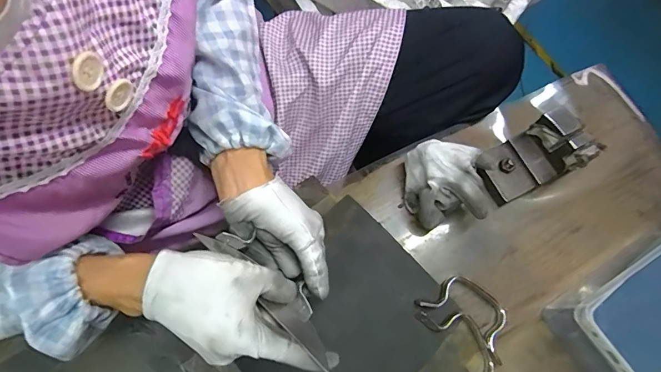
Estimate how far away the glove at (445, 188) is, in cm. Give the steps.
Edge pixels: (430, 139), (430, 230)
Actual size ≈ 9.8 cm
Size in pixels = 230 − 139 = 91 px
Focal length ≈ 380 px
Distance = focal length × actual size / size in pixels = 380 × 9.8 / 91 = 40.9 cm
